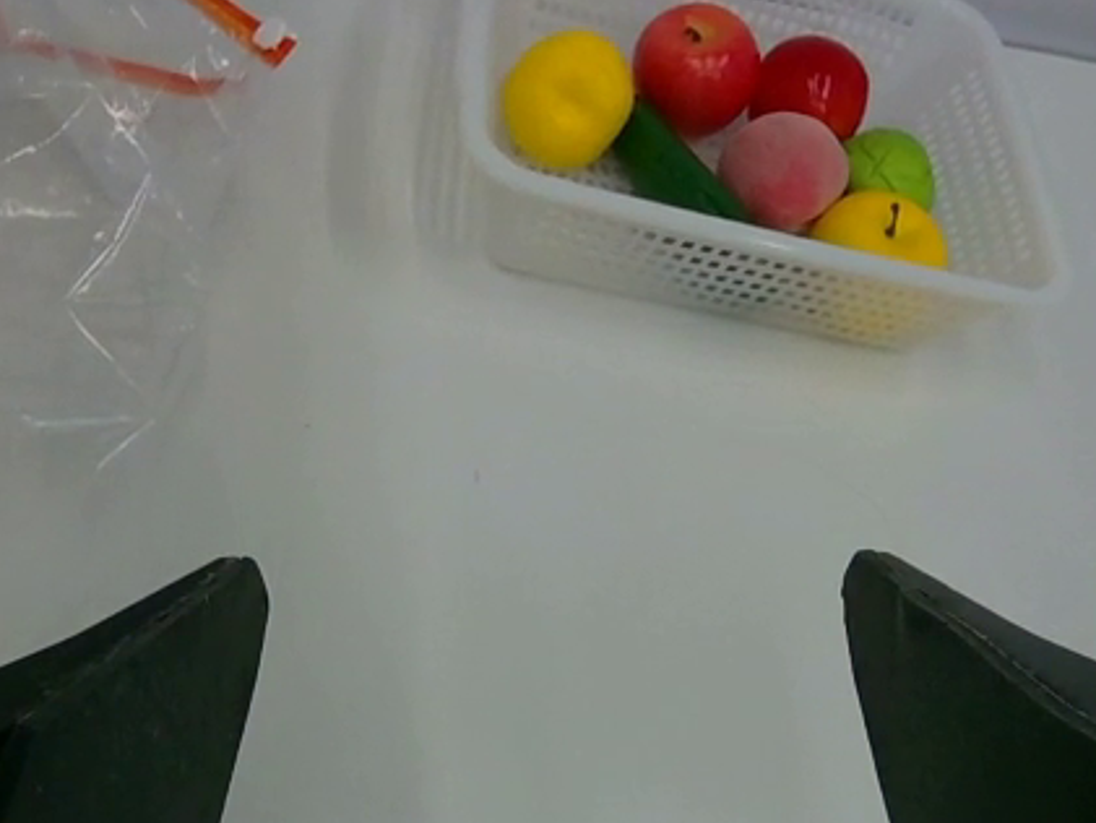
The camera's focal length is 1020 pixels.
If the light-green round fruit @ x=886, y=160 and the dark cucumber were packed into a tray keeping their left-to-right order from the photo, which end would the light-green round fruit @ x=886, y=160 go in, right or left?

Right.

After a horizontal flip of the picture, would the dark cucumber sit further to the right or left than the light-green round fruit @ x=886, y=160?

Right.

